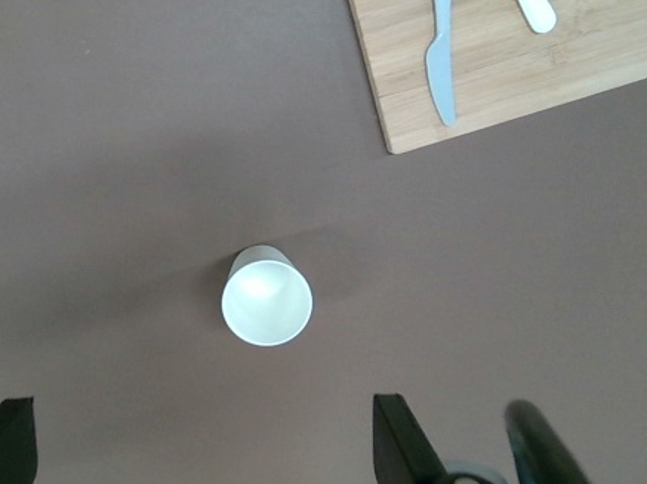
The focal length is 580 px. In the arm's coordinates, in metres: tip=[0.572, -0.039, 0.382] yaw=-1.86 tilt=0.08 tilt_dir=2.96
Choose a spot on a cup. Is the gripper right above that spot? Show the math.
Cup: pixel (265, 296)
Spot straight below the gripper: (222, 180)
Gap right in the image ~ 0.039 m
Gap up in the image ~ -0.109 m
Image right, in the arm's axes = (cos(yaw), sin(yaw)) = (cos(-1.86), sin(-1.86)) = (-0.285, -0.958)
Image up, in the arm's axes = (-sin(yaw), cos(yaw)) = (0.958, -0.285)
Move = gap right * image right + gap up * image up = 0.039 * (-0.285, -0.958) + (-0.109) * (0.958, -0.285) = (-0.116, -0.006) m
New position = tip + move = (0.572, -0.039) + (-0.116, -0.006) = (0.456, -0.045) m
Length of the move = sqrt((-0.116)**2 + (-0.006)**2) = 0.116 m
Lined up (within 0.02 m)? 0.116 >= 0.02, so no
